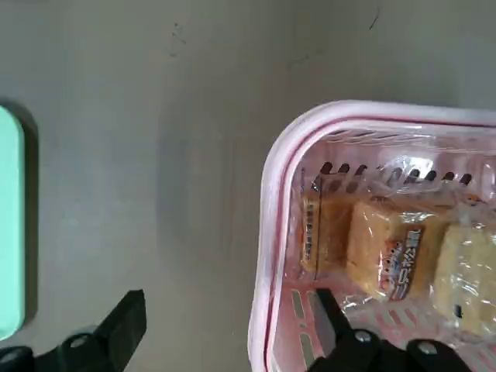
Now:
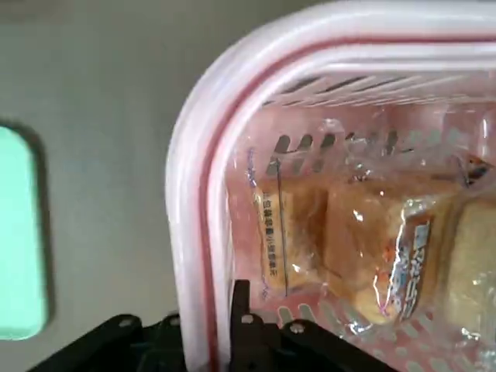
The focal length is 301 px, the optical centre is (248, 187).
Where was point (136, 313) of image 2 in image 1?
hidden
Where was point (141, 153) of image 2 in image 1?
[140, 136]
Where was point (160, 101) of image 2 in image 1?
[163, 82]
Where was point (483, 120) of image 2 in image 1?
out of view
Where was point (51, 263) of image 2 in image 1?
[35, 254]
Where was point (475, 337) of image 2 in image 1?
out of view
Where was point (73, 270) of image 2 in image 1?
[58, 263]
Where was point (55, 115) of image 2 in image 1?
[51, 93]
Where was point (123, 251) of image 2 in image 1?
[114, 244]
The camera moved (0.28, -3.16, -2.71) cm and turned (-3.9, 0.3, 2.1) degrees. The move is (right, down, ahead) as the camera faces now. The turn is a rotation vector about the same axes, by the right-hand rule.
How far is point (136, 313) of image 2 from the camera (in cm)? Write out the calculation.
In image 1: hidden, so can't triangulate
Estimated depth ≈ 38.1 cm
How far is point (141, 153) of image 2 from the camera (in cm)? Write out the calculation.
In image 1: (140, 136)
Lens distortion: small
With the camera's turn undone = (140, 136) rotated by (3.9, -0.3, -2.1) degrees = (135, 119)
Disparity in y = 119 − 153 = -34 px
Pixels from centre = 119 − 187 = -68 px
Depth = (focal length × move down − pixels from centre × move ahead) / disparity = (301 × (-3.16) − (-68) × (-2.71)) / (-34) = (-951.16 − 184.28) / (-34) = -1135.44 / (-34) = 33.4 cm
